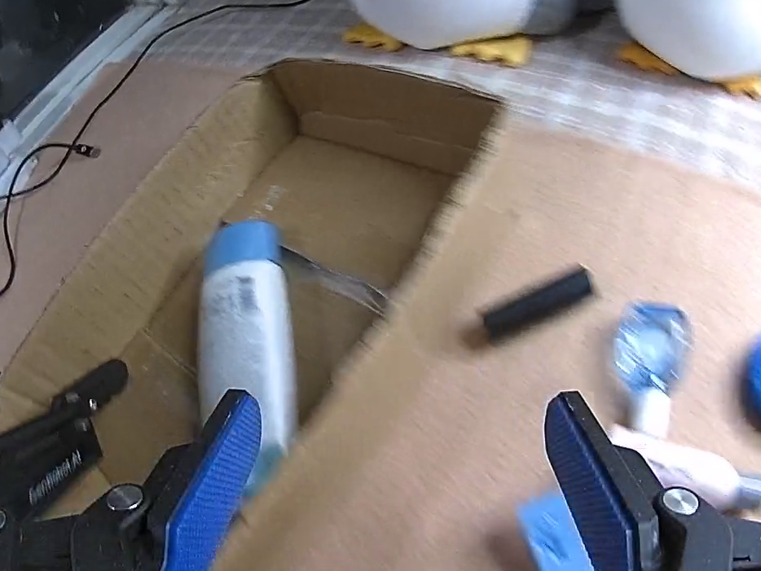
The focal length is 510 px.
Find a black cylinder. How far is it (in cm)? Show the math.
Pixel: (534, 313)
Endpoints: (482, 329), (592, 278)
Size in pixels = sqrt((592 - 482)**2 + (329 - 278)**2) = 121 px
Physical size ~ 5.3 cm
Depth = focal length * physical size / size in pixels = 510 * 5.3 / 121 = 22.3 cm
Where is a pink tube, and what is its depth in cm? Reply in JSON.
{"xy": [691, 467], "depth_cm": 15.2}
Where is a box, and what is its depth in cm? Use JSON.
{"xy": [448, 221], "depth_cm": 17.6}
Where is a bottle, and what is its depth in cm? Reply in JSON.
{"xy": [245, 327], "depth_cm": 21.5}
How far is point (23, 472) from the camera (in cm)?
14.5
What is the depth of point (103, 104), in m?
0.458
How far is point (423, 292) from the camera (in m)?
0.178
